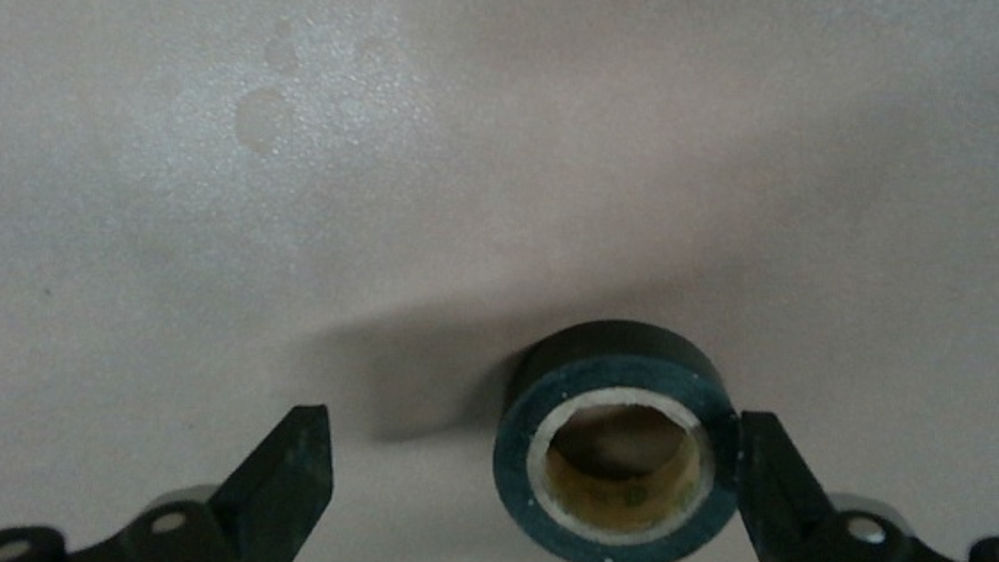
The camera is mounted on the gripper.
How far would my fingertips travel in a straight line to get to the black tape roll at column 625, row 514? Answer: 2.5 cm.
